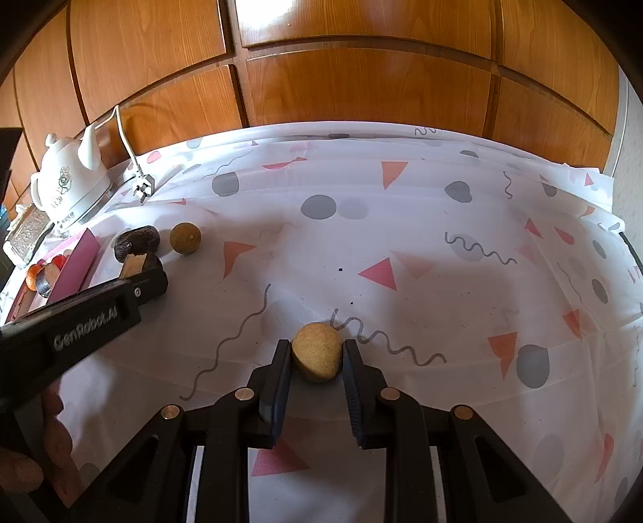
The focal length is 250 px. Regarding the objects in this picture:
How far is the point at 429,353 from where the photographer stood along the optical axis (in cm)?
11.7

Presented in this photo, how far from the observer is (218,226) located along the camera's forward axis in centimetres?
19.8

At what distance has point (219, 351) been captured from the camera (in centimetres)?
12.7

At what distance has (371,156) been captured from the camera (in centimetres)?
25.7

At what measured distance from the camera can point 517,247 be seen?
6.32 inches

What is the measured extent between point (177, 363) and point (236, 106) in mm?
362

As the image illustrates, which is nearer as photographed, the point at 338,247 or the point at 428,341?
the point at 428,341

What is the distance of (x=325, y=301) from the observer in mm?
146

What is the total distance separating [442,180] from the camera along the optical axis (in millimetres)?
201

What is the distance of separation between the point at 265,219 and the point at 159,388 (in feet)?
0.492

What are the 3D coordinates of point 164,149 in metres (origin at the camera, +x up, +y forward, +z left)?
(0.215, 0.310, 0.249)

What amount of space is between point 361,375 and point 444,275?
10.1 cm

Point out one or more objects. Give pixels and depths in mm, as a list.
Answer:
- patterned tablecloth (402,225): 185 mm
- round tan fruit (316,351): 108 mm

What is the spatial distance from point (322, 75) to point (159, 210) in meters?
0.274

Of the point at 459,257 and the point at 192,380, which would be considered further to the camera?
the point at 459,257

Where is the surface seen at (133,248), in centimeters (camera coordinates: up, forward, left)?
(2.6, 15.9, 14.7)

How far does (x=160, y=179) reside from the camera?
299 mm
